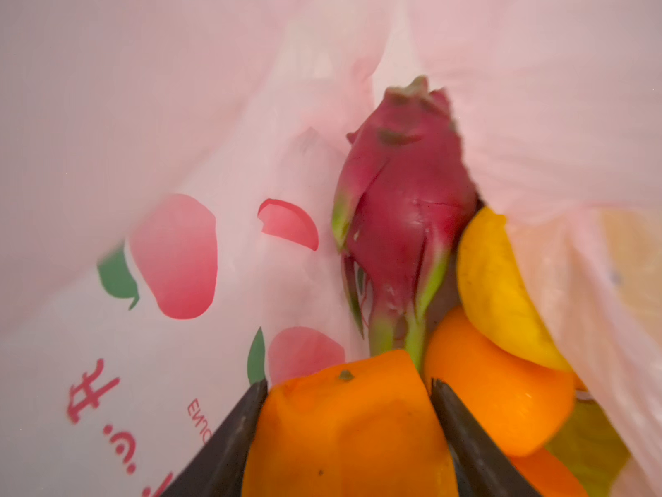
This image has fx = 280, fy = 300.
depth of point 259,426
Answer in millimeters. 77 mm
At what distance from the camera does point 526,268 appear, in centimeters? 9.8 cm
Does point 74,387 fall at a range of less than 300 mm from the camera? yes
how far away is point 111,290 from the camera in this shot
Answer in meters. 0.178 m
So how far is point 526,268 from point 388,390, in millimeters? 68 mm
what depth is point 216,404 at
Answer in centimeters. 16.6 cm
